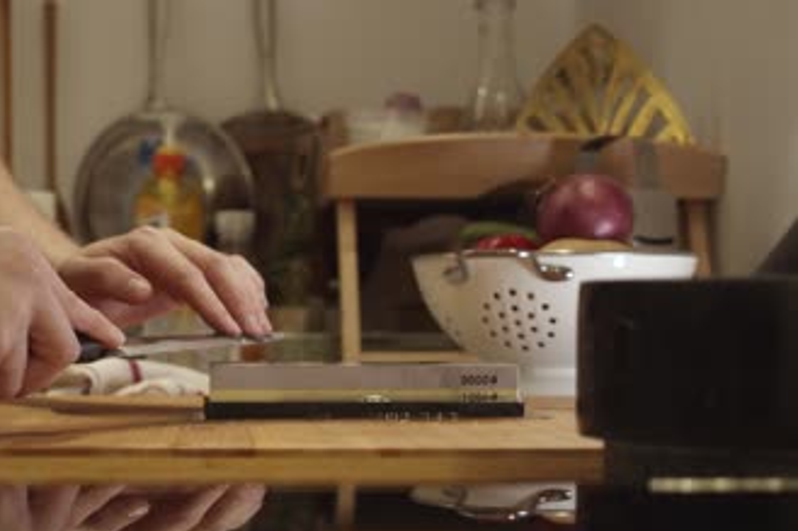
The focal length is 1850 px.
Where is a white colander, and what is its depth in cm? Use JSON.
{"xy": [527, 304], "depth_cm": 133.0}
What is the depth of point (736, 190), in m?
1.738
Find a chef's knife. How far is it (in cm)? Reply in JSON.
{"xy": [166, 345], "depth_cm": 120.6}
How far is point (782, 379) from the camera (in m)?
0.827
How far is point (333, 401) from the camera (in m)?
1.148
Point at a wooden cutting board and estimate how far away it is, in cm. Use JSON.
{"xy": [219, 452], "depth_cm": 102.5}
